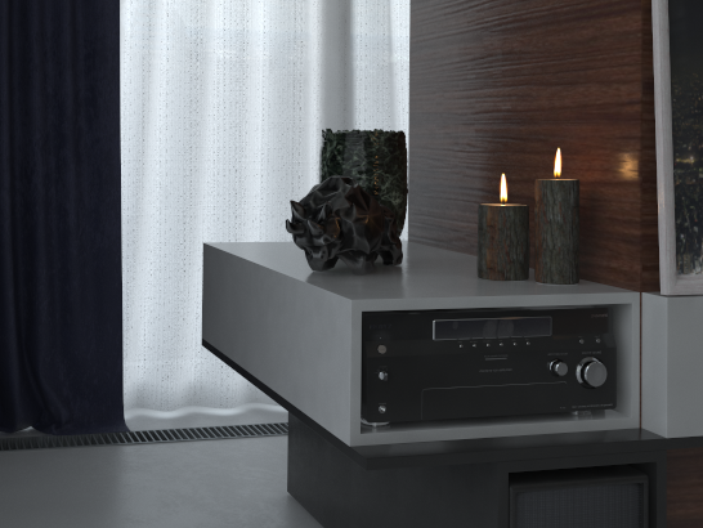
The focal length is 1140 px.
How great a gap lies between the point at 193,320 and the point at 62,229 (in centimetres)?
44

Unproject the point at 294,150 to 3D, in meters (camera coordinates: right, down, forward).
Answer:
(-0.15, -0.30, 2.98)

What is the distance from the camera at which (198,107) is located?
2877 mm

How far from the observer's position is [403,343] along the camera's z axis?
1.53 meters

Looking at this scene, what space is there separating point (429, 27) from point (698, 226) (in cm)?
81

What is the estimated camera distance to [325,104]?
3.06 meters

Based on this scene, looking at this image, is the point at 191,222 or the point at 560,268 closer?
the point at 560,268

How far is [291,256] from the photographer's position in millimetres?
2011

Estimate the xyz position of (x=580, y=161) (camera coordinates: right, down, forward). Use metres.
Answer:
(0.35, -0.16, 1.76)

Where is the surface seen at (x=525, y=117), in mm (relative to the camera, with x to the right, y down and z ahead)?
(289, -243, 1907)

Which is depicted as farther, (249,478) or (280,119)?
(280,119)

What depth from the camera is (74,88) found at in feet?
8.87

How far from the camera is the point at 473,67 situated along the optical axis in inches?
81.7

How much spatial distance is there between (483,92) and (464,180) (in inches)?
7.0

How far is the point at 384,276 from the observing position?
176cm

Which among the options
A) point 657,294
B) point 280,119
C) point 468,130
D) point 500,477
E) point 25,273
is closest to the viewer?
point 500,477

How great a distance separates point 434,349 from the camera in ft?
5.07

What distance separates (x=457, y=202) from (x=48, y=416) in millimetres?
1235

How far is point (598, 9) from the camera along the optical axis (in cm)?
170

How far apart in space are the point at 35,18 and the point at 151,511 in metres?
1.19

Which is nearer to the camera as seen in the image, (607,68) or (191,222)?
(607,68)

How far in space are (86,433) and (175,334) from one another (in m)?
0.34

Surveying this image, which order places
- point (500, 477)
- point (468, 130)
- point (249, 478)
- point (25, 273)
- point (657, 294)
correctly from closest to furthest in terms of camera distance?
point (500, 477)
point (657, 294)
point (468, 130)
point (249, 478)
point (25, 273)
